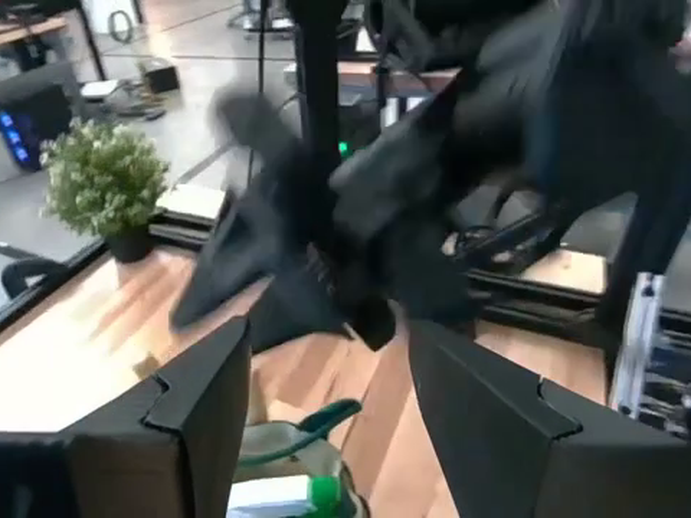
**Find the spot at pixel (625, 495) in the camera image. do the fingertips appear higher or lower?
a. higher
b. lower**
a

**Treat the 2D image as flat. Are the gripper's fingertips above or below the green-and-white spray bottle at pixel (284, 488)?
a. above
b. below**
a

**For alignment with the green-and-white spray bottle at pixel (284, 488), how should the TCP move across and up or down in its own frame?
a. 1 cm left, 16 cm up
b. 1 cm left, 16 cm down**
b

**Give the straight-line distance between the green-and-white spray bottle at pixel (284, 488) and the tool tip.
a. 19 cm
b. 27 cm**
a

